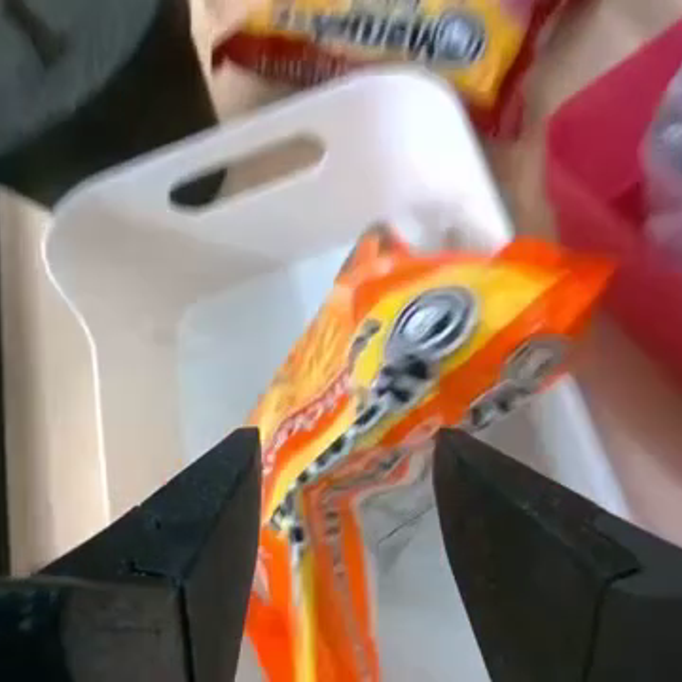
Moving straight along its axis, the tool tip reaches the level of the white tray at (146, 285) after 12.1 centimeters.
In the wrist camera view, aligning the jaws with the white tray at (146, 285) takes a move of 6.4 centimeters left and 0.0 centimeters up.
In the left-right direction, the orange packet at (393, 410) is displaced from the claw by 1.1 centimeters right.
To be level with the orange packet at (393, 410), the gripper must still advance 2.0 centimeters.
